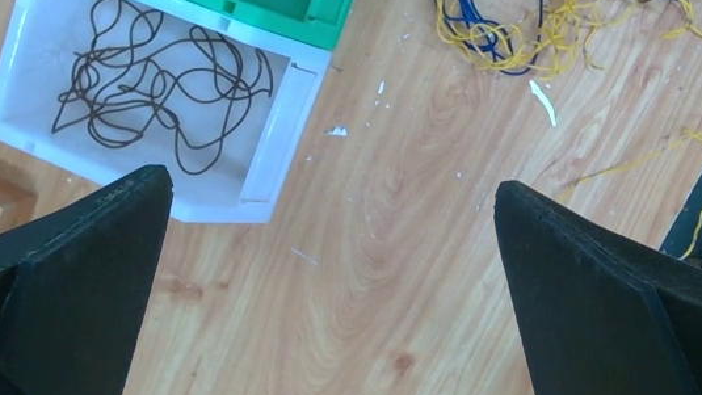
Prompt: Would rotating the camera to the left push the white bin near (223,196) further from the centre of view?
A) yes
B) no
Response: B) no

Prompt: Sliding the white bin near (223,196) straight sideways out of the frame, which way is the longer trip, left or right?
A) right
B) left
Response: A) right

